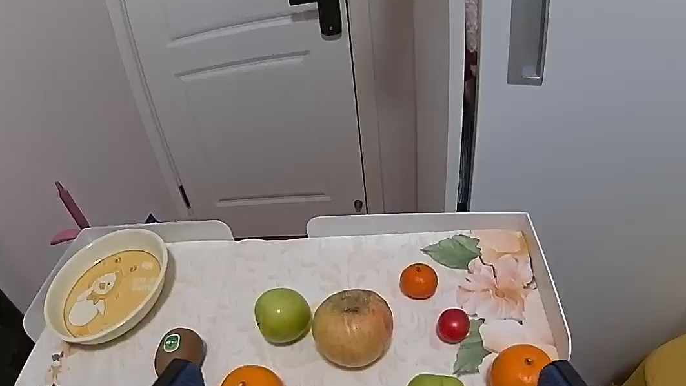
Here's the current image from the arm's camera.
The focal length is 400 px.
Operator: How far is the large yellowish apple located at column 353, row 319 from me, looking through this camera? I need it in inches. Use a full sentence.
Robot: The distance between the lens and the large yellowish apple located at column 353, row 319 is 12.9 inches.
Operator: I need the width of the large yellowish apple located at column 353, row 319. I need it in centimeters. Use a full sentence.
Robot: In reality, the large yellowish apple located at column 353, row 319 is 6.9 centimeters wide.
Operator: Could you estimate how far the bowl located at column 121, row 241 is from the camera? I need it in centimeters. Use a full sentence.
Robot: The bowl located at column 121, row 241 has a depth from the camera of 49.5 centimeters.
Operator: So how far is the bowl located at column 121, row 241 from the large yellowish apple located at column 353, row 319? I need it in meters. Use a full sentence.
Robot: The real-world distance between the bowl located at column 121, row 241 and the large yellowish apple located at column 353, row 319 is approximately 0.390 meters.
